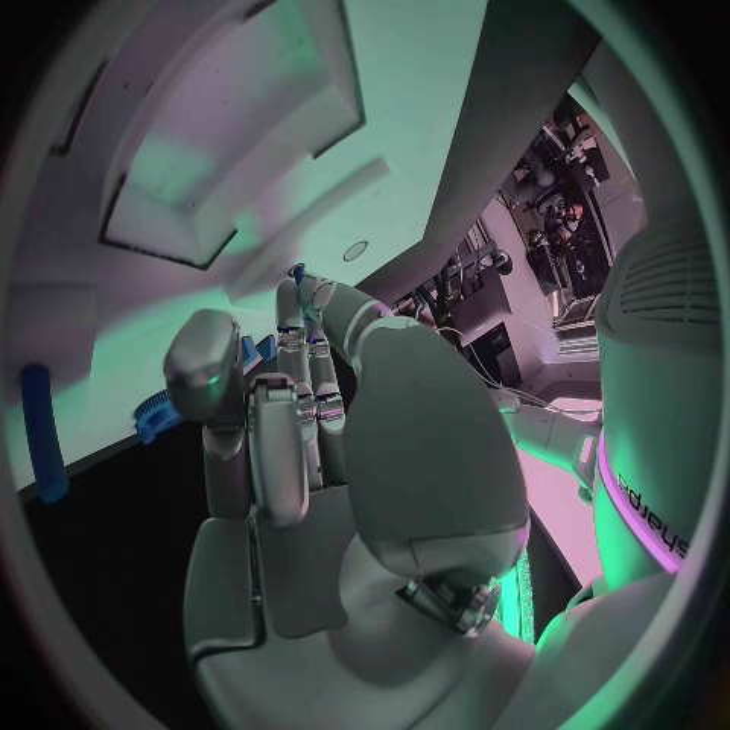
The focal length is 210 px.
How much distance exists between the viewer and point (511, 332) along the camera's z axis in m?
2.484

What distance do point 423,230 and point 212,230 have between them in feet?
0.733

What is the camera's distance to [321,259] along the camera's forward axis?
0.444 ft

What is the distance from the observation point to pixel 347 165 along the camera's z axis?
7.8cm

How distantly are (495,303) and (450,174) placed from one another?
4.878 ft

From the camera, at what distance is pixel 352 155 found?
0.075m

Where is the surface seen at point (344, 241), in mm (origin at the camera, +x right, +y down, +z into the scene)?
(-11, -68, 131)

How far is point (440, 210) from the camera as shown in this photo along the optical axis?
0.188m

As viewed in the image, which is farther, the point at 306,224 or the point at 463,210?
the point at 463,210

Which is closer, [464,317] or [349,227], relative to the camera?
[349,227]

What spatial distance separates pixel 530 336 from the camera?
2.415m

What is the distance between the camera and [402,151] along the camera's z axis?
0.281 ft

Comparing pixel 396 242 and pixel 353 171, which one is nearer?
pixel 353 171

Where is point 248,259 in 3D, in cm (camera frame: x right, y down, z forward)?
(-6.1, -4.6, 9.7)

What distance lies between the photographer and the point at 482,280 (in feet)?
4.255

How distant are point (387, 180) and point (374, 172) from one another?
1.3 centimetres

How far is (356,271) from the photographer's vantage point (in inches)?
8.07

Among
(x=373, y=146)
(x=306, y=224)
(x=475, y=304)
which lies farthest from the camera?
(x=475, y=304)

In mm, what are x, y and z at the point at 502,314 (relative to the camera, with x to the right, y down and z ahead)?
(1058, -301, 1285)

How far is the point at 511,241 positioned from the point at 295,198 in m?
3.396

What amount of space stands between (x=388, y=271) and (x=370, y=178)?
21.1 centimetres

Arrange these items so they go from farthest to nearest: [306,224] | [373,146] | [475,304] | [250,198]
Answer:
1. [475,304]
2. [306,224]
3. [373,146]
4. [250,198]

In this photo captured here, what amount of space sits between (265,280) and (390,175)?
91 mm
